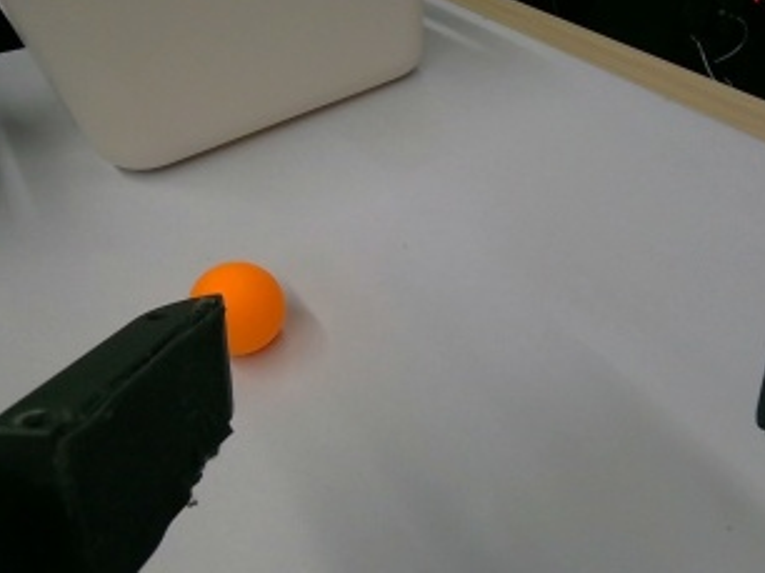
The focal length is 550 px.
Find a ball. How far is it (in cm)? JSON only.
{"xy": [243, 306], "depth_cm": 22.2}
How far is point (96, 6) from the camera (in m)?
0.264
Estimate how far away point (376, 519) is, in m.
0.193
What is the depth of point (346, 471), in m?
0.206
